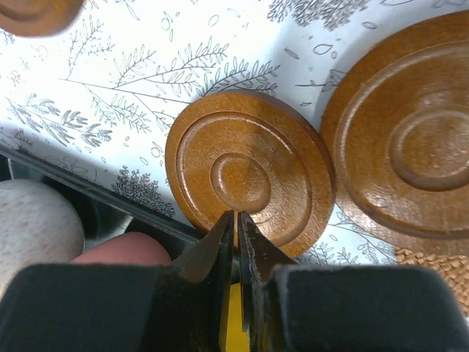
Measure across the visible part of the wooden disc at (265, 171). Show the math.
True size ~ 9.7 cm
Endpoints: (166, 144), (332, 190)
Size in the image = sqrt((332 - 166)**2 + (190 - 144)**2) = 172 px
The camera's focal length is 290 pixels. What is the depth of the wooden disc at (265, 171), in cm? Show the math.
Distance from the camera = focal length * true size / size in the image = 290 * 9.7 / 172 = 16.4 cm
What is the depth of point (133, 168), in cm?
21.9
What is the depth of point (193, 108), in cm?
15.7
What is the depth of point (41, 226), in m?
0.22
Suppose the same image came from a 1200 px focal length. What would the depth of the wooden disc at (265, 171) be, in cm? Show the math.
Distance from the camera = focal length * true size / size in the image = 1200 * 9.7 / 172 = 67.7 cm
